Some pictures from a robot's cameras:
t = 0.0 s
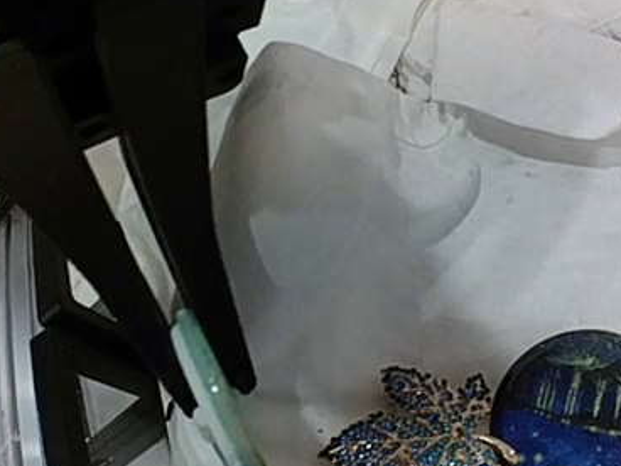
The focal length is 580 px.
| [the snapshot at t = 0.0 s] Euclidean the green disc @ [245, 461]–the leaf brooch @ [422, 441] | 4.9 centimetres. |
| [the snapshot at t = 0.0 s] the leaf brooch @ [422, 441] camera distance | 12.1 centimetres. |
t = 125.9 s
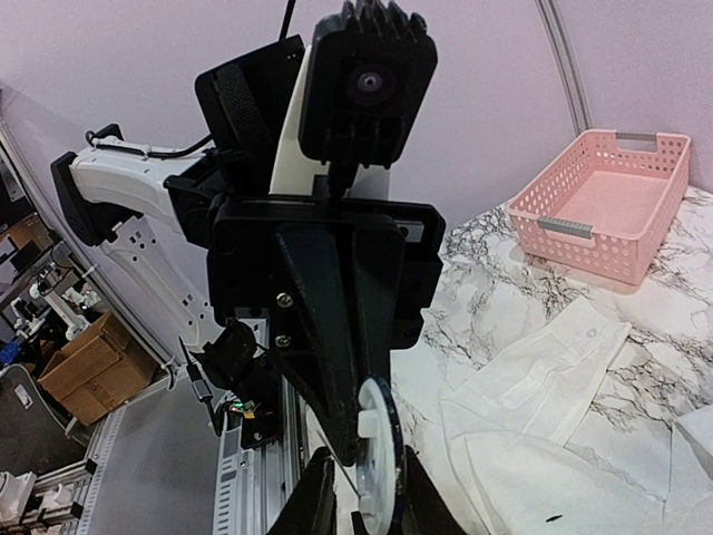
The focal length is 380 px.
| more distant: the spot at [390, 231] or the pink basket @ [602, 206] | The pink basket @ [602, 206]. |
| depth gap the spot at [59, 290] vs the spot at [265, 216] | 61.6 centimetres. |
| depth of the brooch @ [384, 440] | 8.0 centimetres. |
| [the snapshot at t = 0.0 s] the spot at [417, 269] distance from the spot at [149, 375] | 9.6 centimetres. |
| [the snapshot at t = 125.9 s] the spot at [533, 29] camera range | 57.7 centimetres. |
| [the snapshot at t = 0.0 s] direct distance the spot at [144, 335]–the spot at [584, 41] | 16.9 centimetres. |
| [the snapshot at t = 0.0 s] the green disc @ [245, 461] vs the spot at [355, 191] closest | The green disc @ [245, 461]. |
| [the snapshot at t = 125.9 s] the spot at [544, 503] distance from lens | 21.0 centimetres. |
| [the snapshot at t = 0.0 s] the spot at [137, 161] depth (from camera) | 9.6 centimetres. |
